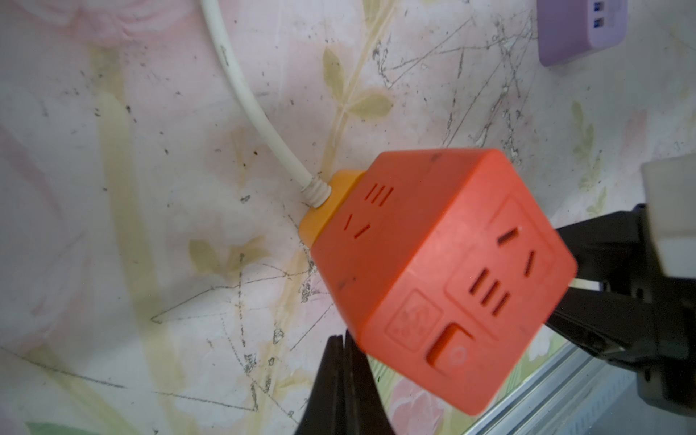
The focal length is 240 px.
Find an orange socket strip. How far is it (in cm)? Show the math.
Position in the image: (446, 261)
Edges: (368, 353), (503, 154)
Size in the image = √((503 − 368)² + (353 − 154)²) = 240 px
Real size ≈ 5.8 cm
Distance = focal length × real size / size in the image = 240 × 5.8 / 240 = 5.8 cm
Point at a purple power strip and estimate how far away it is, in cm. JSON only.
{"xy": [581, 26], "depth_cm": 16.7}
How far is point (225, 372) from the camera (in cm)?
13.6
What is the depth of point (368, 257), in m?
0.073
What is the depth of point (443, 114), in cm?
16.6
